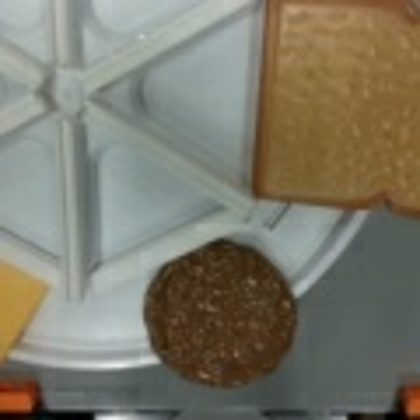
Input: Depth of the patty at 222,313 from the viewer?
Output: 25.2 centimetres or so.
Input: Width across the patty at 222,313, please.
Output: Around 7.2 centimetres, I'd say.
